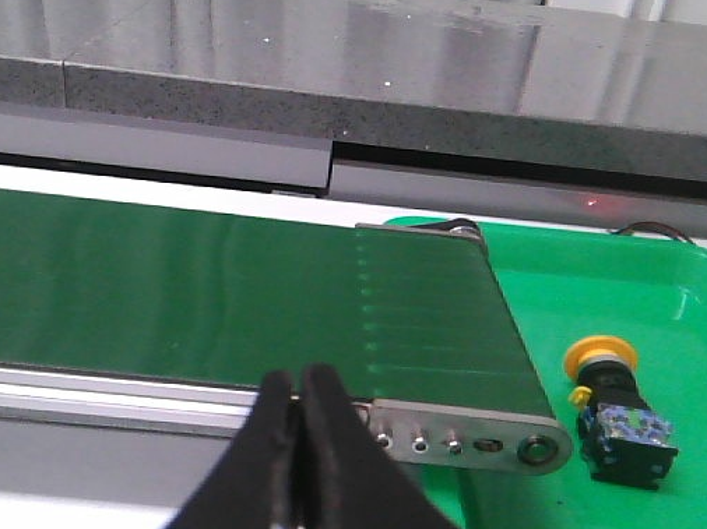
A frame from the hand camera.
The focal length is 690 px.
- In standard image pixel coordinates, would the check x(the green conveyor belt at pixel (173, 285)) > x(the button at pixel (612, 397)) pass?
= no
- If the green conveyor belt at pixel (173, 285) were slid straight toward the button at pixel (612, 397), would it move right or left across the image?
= right
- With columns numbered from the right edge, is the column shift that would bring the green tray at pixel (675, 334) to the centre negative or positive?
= positive
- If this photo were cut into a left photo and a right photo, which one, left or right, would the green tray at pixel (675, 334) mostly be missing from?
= left
